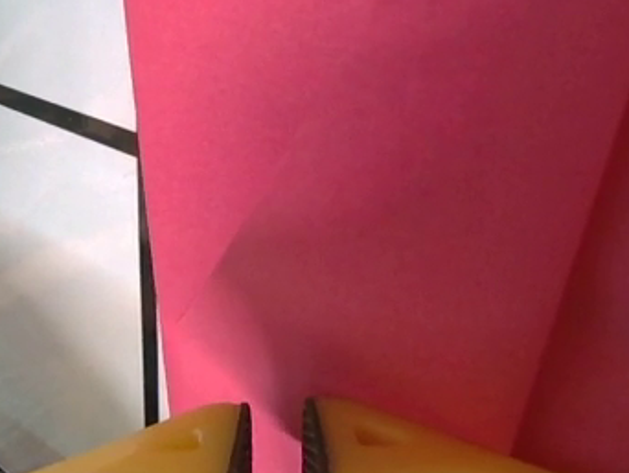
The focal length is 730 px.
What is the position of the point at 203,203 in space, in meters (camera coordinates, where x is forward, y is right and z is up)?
(0.100, -0.015, 0.005)

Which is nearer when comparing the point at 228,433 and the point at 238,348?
the point at 228,433

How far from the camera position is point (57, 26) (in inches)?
4.37

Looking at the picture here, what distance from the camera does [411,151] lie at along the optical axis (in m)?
0.076

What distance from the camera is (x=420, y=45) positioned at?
2.81 inches

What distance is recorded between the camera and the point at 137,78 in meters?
0.099

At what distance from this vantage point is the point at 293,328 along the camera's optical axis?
95mm

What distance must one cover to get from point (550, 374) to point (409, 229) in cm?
2.0

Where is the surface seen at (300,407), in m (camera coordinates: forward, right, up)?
(0.099, -0.002, -0.023)

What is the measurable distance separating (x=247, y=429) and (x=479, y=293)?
0.032 metres

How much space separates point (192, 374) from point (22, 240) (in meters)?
0.050

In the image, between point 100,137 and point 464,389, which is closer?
point 464,389

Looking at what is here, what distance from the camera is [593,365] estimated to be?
7.3 centimetres

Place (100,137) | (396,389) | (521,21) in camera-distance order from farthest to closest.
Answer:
(100,137)
(396,389)
(521,21)

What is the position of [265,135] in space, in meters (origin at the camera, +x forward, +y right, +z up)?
(0.089, -0.006, 0.013)

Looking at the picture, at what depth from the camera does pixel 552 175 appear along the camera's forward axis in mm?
68

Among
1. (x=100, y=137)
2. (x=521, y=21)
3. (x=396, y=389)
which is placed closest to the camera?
(x=521, y=21)

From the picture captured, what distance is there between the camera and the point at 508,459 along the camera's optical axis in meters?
0.076

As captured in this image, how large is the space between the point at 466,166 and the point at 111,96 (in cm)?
6.0

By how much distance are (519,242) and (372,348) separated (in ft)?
0.078

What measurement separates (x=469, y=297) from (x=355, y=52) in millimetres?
28

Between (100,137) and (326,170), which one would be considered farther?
(100,137)

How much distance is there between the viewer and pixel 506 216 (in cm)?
7.2
